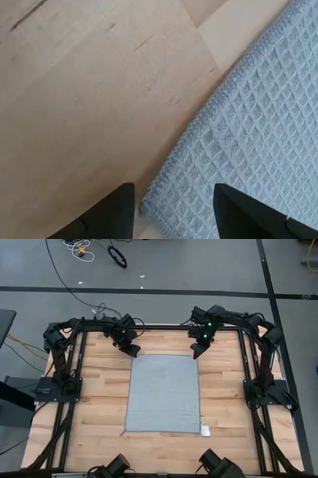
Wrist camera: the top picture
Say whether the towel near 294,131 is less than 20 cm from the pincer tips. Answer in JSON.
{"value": true}
